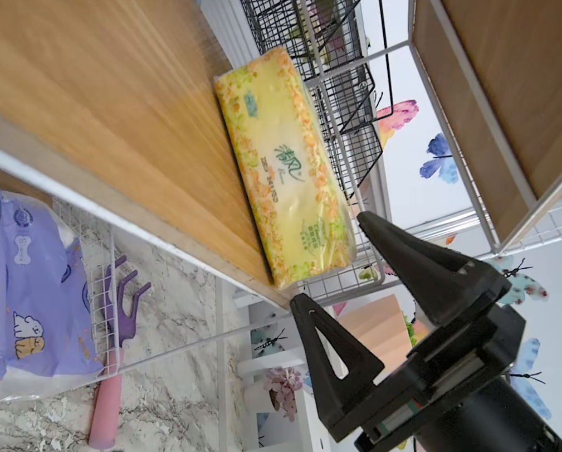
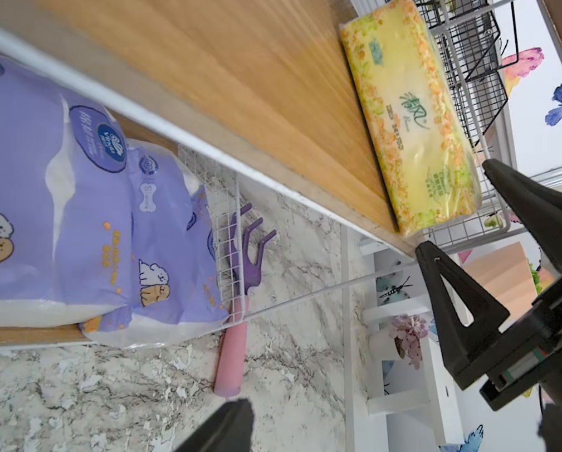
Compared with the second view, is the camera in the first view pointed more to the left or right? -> Right
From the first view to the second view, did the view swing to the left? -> Yes
